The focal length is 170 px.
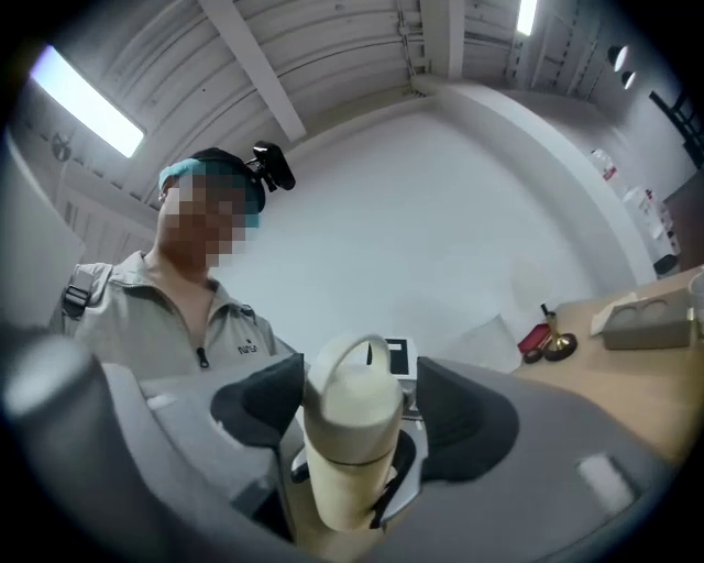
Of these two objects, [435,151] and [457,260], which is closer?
[457,260]

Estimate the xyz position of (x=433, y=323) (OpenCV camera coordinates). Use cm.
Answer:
(33.6, 21.0, 68.3)

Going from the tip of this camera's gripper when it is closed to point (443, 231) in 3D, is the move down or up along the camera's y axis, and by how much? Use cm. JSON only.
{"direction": "up", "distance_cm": 28.1}

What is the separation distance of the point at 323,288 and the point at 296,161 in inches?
45.50

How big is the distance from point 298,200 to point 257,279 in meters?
0.606

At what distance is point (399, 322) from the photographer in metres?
0.719

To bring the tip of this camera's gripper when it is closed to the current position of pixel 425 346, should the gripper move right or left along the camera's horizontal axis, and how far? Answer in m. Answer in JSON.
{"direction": "right", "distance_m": 0.301}

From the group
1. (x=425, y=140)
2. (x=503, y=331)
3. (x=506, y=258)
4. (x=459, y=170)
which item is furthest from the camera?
(x=425, y=140)

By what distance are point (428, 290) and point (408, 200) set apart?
1.677 ft

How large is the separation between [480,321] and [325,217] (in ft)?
3.260

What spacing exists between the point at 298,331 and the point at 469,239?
99.6cm

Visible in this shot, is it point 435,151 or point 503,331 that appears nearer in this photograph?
point 503,331

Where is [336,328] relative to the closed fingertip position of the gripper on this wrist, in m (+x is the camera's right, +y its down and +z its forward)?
(-0.099, 0.199, 0.676)

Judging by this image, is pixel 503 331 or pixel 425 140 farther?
pixel 425 140

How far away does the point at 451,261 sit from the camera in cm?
73.0

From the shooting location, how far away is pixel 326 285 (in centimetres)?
85.3

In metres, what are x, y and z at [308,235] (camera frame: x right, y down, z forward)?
(-0.297, -0.244, 0.963)

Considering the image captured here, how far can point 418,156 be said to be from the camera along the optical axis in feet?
3.059

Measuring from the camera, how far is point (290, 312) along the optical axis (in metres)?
0.864

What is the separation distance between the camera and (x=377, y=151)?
3.360 ft

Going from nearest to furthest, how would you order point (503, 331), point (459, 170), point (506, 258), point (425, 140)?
point (503, 331) < point (506, 258) < point (459, 170) < point (425, 140)

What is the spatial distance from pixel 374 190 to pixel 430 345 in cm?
89.0

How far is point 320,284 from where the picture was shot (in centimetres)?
86.2

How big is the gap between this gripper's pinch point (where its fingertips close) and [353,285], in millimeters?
711

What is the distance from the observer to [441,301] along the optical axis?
698mm

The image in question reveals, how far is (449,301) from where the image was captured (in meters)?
0.689

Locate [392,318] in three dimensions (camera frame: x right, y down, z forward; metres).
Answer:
(0.155, 0.191, 0.733)
